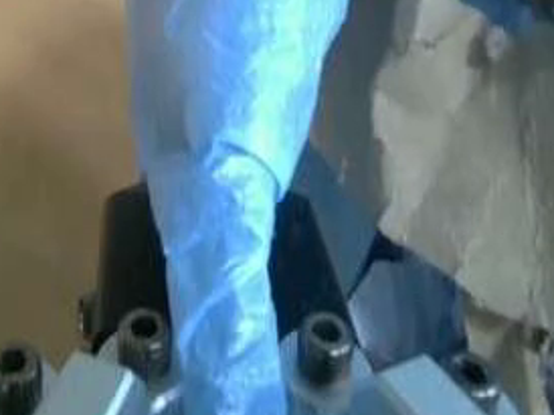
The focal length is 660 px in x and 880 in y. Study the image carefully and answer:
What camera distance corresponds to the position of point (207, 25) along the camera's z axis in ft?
0.36

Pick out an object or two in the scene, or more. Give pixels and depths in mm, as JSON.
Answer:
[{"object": "light-blue plastic bag", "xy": [239, 148], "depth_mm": 108}]

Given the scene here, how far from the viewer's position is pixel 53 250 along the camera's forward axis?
39.7 cm

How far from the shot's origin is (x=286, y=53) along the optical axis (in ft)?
0.37

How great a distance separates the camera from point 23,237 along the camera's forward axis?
0.39m

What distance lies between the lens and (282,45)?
113 mm

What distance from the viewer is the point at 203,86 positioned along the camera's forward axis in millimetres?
110

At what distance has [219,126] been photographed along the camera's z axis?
0.356 ft
